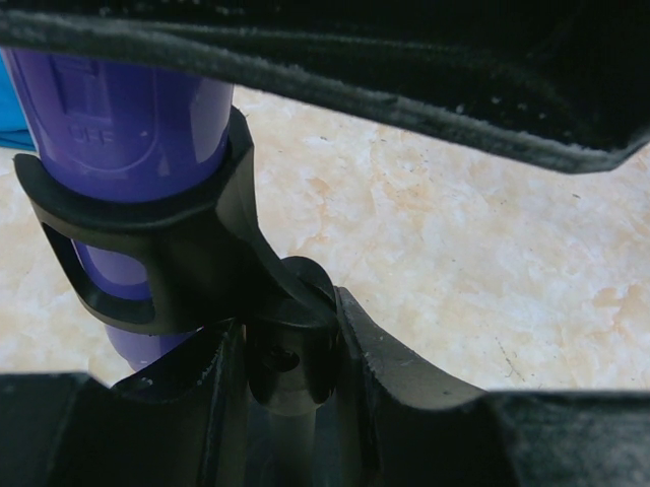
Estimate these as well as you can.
**Question:** Give me the depth of the point at 621,48. Use a full sentence.
**Answer:** The image puts the point at 621,48 at a depth of 4.8 cm.

**Question:** what is distance of the point at 594,395 to the camera
Use a full sentence.
**Answer:** From the viewpoint of this photo, the point at 594,395 is 3.5 cm away.

**Question:** quick q: the point at 271,397 under 30 cm from the cam?
**Answer:** Yes

**Question:** Camera distance of the point at 236,161? Use a full sentence.
**Answer:** In camera coordinates, the point at 236,161 has a depth of 8.2 cm.

